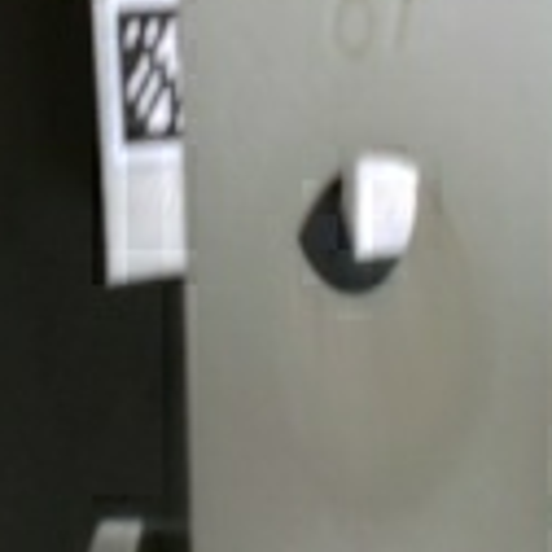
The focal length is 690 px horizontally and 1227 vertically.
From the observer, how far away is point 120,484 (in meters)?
0.23

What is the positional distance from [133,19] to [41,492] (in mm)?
104

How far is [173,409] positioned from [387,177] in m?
0.09

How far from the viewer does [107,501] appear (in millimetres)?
235

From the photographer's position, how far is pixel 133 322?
0.22 m

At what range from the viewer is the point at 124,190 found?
0.601 ft

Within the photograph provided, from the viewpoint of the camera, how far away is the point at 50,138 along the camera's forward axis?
214 mm

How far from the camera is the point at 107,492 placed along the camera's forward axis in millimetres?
234

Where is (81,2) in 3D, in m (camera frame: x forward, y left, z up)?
(0.206, 0.058, 0.046)

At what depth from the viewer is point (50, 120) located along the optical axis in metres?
0.21

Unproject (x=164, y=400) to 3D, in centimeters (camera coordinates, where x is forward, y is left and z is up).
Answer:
(22.9, 3.6, -2.3)

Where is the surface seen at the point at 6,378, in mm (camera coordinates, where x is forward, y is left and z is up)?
(227, 86, -18)

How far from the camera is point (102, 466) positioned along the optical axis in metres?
0.23

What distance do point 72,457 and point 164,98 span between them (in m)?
0.09

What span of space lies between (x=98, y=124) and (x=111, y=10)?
0.136 feet

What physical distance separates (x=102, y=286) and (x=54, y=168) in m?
0.03

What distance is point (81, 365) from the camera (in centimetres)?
22.7
